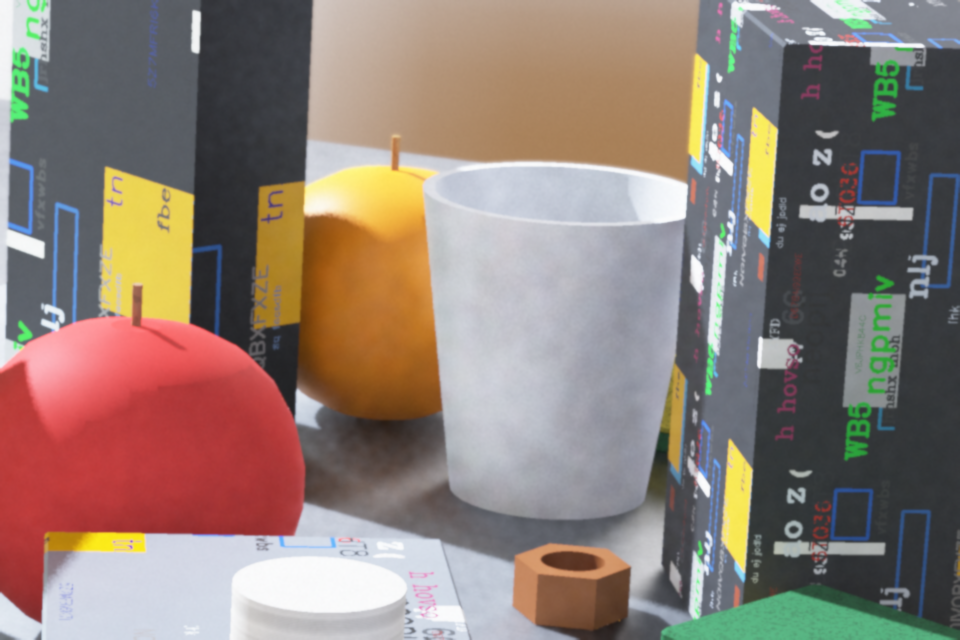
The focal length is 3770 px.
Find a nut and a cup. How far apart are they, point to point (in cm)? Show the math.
Nut: pixel (571, 586), depth ≈ 94.1 cm
Cup: pixel (553, 331), depth ≈ 101.2 cm
Offset in the image plane ≈ 6.3 cm
Depth offset = 101.2 - 94.1 = 7.1 cm
Straight-line distance = sqrt(offset in the image plane^2 + depth offset^2) = sqrt(6.3^2 + 7.1^2) = 9.5 cm
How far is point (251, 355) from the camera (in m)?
1.069
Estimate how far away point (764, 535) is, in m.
0.895
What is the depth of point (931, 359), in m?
0.890
